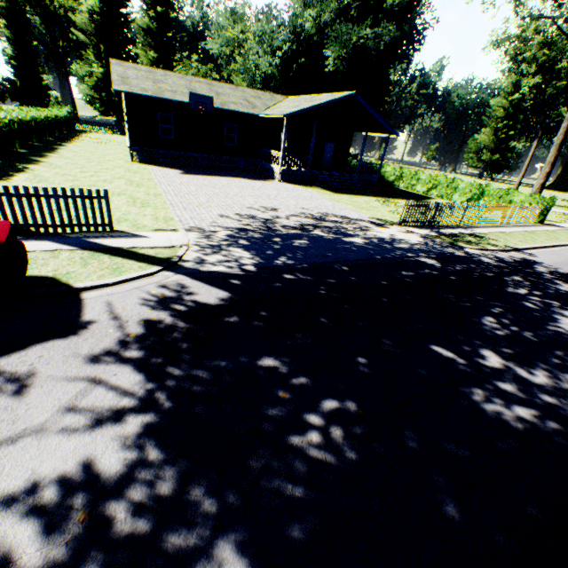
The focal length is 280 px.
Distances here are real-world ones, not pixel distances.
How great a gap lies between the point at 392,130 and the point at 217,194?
17278 millimetres

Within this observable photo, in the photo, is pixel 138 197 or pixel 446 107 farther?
pixel 446 107

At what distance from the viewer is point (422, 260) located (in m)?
10.0

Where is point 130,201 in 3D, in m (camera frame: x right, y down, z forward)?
(-6.52, -3.52, 12.03)

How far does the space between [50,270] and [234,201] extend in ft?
31.2

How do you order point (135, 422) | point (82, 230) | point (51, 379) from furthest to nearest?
point (82, 230) → point (51, 379) → point (135, 422)

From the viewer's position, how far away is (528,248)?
44.4 feet

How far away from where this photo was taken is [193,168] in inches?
907

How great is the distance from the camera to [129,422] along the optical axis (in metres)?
3.42

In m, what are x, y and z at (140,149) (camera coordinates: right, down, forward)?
(-10.80, -10.13, 21.39)

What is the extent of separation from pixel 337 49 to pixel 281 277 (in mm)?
37074

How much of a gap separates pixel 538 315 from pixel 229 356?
802cm

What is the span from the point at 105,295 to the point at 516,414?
293 inches

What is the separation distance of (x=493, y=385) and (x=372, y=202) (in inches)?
652

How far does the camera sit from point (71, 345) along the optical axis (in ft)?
14.4

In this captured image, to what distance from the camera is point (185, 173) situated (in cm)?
2020

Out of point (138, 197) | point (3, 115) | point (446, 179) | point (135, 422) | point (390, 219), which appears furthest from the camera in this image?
point (446, 179)

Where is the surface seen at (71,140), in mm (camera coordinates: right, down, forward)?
(-21763, -14675, 29078)

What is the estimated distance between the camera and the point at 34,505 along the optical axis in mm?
2605

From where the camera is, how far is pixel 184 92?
21312 millimetres

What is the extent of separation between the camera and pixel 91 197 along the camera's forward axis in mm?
7961

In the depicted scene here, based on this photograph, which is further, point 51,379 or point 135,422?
point 51,379

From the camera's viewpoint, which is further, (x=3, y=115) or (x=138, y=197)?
(x=3, y=115)
